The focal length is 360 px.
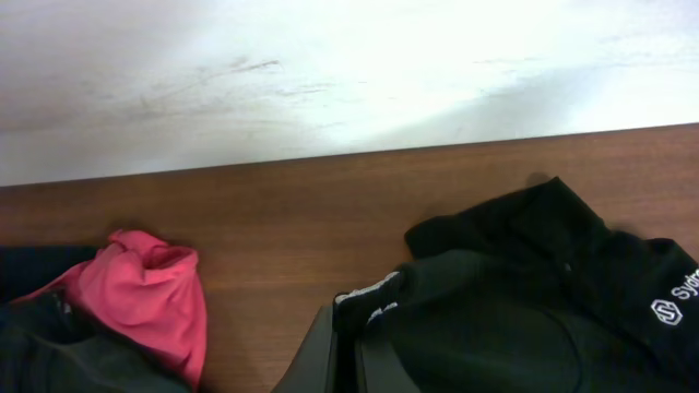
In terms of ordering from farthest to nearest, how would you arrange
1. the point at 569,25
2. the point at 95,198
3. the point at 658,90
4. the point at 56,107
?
1. the point at 95,198
2. the point at 658,90
3. the point at 56,107
4. the point at 569,25

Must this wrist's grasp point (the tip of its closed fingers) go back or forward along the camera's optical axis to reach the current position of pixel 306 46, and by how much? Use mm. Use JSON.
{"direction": "forward", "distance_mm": 161}

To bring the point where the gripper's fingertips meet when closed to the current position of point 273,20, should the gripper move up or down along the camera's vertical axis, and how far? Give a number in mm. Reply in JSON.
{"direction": "up", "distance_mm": 150}

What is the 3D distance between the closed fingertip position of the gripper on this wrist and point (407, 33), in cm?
21.9

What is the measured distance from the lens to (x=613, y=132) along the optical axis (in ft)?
1.348

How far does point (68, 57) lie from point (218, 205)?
0.210 meters

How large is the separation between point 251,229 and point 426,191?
0.206 m

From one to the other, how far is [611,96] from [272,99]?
1.075 feet

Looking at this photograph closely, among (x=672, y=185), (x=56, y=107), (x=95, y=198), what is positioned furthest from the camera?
(x=95, y=198)

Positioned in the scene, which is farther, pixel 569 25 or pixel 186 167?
pixel 186 167

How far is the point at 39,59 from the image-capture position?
0.824 ft

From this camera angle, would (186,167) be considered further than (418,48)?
Yes

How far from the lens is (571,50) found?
0.278 m

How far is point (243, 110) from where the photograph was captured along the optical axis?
1.081ft

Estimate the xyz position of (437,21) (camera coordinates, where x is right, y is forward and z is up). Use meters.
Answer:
(0.059, 0.242, 0.121)

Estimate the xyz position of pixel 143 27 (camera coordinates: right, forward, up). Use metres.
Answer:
(-0.136, 0.230, 0.111)

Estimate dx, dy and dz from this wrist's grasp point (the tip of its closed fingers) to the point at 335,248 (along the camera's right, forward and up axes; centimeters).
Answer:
(-1.6, 30.0, -2.3)

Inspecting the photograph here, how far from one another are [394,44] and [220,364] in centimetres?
34.9

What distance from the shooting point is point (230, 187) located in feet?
1.412

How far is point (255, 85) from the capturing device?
29.5cm

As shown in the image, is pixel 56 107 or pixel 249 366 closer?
pixel 56 107

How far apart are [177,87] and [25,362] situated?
0.310m

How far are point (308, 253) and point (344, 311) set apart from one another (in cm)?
31.7

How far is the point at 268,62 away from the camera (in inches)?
10.63

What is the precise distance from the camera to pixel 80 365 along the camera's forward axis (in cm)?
31.4

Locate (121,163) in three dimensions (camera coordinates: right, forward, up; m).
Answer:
(-0.271, 0.416, 0.040)

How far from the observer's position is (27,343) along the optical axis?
0.343 meters
